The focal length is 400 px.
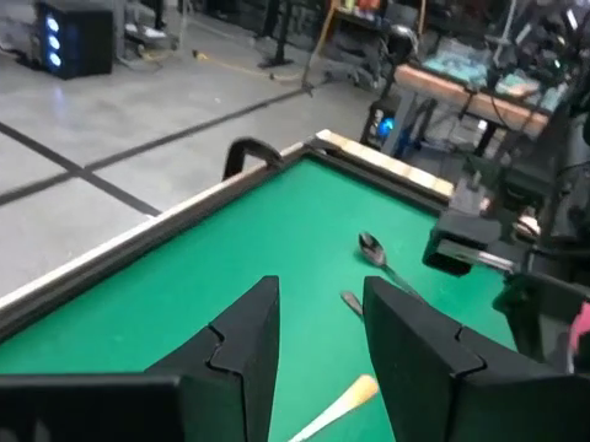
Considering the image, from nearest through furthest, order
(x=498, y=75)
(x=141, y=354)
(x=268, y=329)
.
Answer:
(x=268, y=329)
(x=141, y=354)
(x=498, y=75)

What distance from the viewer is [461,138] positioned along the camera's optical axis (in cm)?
323.5

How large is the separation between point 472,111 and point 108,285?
5.871 ft

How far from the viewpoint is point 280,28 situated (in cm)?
456.1

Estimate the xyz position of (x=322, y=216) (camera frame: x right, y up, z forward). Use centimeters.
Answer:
(4.1, 0.6, 60.7)

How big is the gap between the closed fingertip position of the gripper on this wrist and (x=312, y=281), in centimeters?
37.5

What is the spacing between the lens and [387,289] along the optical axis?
0.096 metres

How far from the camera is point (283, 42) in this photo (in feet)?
14.760

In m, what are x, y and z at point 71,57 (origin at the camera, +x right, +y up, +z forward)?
(-1.595, 1.172, 2.792)

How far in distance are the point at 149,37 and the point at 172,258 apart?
12.650 ft

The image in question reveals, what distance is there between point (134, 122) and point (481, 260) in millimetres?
2681

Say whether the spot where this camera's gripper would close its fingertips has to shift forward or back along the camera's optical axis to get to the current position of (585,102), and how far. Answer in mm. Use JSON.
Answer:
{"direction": "forward", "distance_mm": 150}

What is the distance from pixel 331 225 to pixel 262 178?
14.0 cm

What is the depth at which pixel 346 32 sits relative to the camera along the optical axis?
166.50 inches

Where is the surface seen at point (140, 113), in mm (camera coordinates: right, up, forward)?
(-1055, 734, 2692)

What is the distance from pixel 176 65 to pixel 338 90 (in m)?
1.678

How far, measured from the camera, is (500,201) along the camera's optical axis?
66.5 cm

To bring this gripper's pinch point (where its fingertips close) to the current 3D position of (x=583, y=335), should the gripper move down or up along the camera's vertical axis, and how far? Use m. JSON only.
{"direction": "down", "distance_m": 0.041}

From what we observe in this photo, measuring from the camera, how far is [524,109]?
68.72 inches

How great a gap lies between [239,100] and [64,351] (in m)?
3.230

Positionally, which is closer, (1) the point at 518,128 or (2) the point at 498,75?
(1) the point at 518,128

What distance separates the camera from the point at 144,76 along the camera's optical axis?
3.272 meters

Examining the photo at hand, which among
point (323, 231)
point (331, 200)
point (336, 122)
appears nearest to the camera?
point (323, 231)

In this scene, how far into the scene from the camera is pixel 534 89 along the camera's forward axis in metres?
1.980

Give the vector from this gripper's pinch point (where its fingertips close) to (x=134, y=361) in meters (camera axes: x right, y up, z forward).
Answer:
(-0.145, -0.101, 0.226)

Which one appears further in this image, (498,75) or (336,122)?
(336,122)
